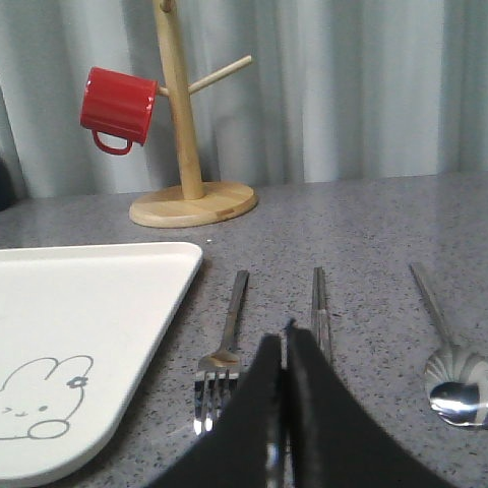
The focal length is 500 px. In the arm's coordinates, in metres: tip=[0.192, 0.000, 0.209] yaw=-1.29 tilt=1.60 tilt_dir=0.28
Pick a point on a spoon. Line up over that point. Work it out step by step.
Spoon: pixel (463, 385)
Where the gripper would land: below the image
Offset right in the image: about 0.079 m
Offset up in the image: about 0.115 m
Image right, in the arm's axes = (cos(yaw), sin(yaw)) = (cos(-1.29), sin(-1.29)) = (0.277, -0.961)
Image up, in the arm's axes = (-sin(yaw), cos(yaw)) = (0.961, 0.277)
Move = offset right * image right + offset up * image up = 0.079 * (0.277, -0.961) + 0.115 * (0.961, 0.277) = (0.132, -0.044) m
Target = tip + move = (0.192, 0.000) + (0.132, -0.044) = (0.324, -0.044) m
Distance to move = sqrt(0.132^2 + (-0.044)^2) = 0.139 m
Lined up to begin with (within 0.02 m)? 0.139 >= 0.02, so no
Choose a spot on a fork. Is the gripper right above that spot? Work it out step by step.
Fork: pixel (219, 368)
Where the gripper would land: below the image
Offset right in the image: about -0.044 m
Offset up in the image: about 0.126 m
Image right, in the arm's axes = (cos(yaw), sin(yaw)) = (cos(-1.29), sin(-1.29)) = (0.277, -0.961)
Image up, in the arm's axes = (-sin(yaw), cos(yaw)) = (0.961, 0.277)
Move = offset right * image right + offset up * image up = -0.044 * (0.277, -0.961) + 0.126 * (0.961, 0.277) = (0.109, 0.077) m
Target = tip + move = (0.192, 0.000) + (0.109, 0.077) = (0.301, 0.077) m
Distance to move = sqrt(0.109^2 + 0.077^2) = 0.133 m
Lined up (within 0.02 m)? 0.133 >= 0.02, so no
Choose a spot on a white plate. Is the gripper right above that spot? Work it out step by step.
White plate: pixel (63, 325)
Where the gripper would land: below the image
Offset right in the image: about -0.167 m
Offset up in the image: about 0.213 m
Image right, in the arm's axes = (cos(yaw), sin(yaw)) = (cos(-1.29), sin(-1.29)) = (0.277, -0.961)
Image up, in the arm's axes = (-sin(yaw), cos(yaw)) = (0.961, 0.277)
Move = offset right * image right + offset up * image up = -0.167 * (0.277, -0.961) + 0.213 * (0.961, 0.277) = (0.158, 0.219) m
Target = tip + move = (0.192, 0.000) + (0.158, 0.219) = (0.350, 0.219) m
Distance to move = sqrt(0.158^2 + 0.219^2) = 0.270 m
Lined up (within 0.02 m)? 0.270 >= 0.02, so no
